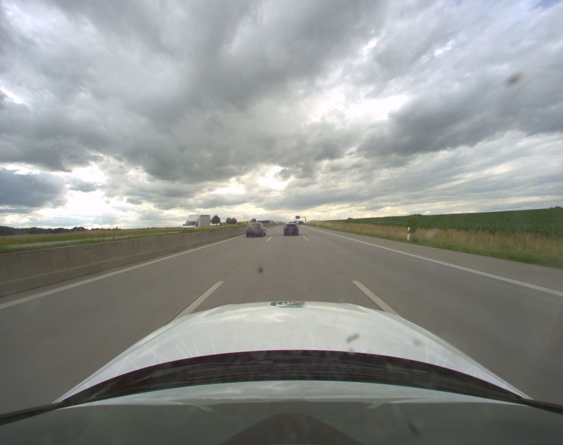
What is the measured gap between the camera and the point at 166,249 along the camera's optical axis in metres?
11.1

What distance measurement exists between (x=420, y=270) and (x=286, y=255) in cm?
530

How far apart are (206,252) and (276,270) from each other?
5.97 metres

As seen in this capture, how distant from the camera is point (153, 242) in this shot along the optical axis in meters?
10.2

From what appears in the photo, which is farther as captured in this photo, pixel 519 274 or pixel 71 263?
pixel 71 263

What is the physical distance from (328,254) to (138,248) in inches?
324

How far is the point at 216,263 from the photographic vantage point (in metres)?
8.03

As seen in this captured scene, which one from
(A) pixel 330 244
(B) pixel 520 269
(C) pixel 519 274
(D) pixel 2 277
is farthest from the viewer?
(A) pixel 330 244

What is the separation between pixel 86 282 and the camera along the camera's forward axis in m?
5.80

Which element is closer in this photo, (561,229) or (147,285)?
(147,285)

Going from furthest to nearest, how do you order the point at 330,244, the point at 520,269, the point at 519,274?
the point at 330,244 > the point at 520,269 > the point at 519,274

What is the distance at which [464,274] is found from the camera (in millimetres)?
5854

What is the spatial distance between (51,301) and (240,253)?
22.6ft

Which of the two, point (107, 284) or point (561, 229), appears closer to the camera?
point (107, 284)

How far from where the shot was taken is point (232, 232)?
24.2 m

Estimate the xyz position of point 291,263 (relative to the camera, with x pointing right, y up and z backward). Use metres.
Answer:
(0.39, -1.50, -8.02)

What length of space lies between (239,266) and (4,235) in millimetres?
31280

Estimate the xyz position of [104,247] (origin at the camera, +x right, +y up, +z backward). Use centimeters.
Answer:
(-612, -85, -751)

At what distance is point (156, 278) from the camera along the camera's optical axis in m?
6.07

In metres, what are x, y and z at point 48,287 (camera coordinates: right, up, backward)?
(-5.75, -1.58, -5.37)

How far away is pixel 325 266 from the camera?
24.0 ft

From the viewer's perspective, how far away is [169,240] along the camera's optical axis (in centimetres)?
1150

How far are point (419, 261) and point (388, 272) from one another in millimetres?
2387
